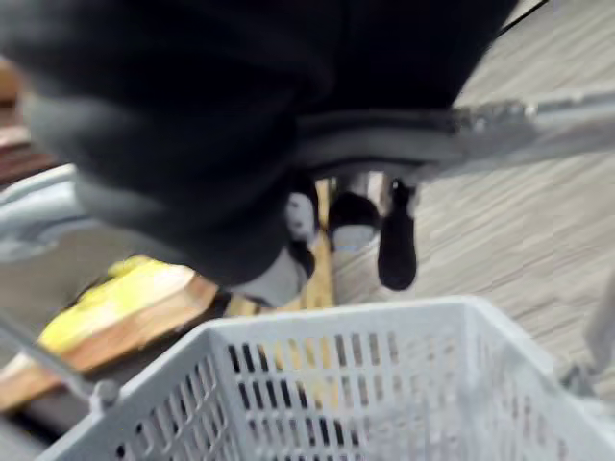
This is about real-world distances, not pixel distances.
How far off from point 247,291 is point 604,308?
0.20 meters

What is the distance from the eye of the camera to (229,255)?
86 millimetres

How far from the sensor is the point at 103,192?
6.1 centimetres

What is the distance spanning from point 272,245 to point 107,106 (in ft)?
0.19

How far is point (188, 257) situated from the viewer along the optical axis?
7.2cm

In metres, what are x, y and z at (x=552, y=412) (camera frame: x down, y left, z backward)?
(0.101, -0.150, -0.169)

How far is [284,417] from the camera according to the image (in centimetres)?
29.3

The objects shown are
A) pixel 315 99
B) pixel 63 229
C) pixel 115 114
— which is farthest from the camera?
pixel 63 229

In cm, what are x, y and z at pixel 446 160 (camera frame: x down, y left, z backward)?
(-2.9, -5.3, -10.4)

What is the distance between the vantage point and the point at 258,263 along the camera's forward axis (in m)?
0.10

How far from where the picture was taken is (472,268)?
0.81m

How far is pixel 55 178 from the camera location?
11.3 cm

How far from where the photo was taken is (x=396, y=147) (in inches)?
4.02

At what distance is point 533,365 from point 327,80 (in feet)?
0.64

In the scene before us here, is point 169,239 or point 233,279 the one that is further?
point 233,279

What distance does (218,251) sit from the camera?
0.249ft

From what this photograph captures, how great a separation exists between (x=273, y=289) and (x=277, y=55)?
3.35 inches

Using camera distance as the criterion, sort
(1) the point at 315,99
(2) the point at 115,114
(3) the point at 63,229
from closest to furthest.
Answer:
(2) the point at 115,114 → (1) the point at 315,99 → (3) the point at 63,229

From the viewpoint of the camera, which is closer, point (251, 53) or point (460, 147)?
point (251, 53)

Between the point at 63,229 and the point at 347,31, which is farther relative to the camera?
the point at 63,229

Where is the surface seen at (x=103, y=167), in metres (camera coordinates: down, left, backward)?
(-0.017, 0.044, -0.065)

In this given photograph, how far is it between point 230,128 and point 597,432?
207mm

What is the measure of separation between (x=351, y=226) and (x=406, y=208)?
0.03 m
